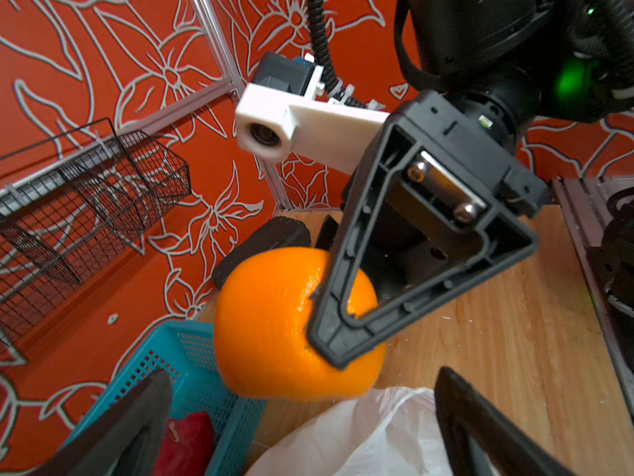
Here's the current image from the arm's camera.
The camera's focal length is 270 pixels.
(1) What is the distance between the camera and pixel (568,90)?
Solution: 16.0 centimetres.
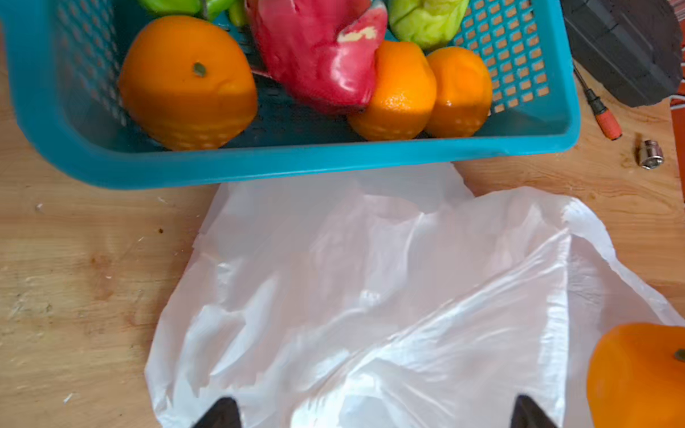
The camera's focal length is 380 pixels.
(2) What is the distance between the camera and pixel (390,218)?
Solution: 19.2 centimetres.
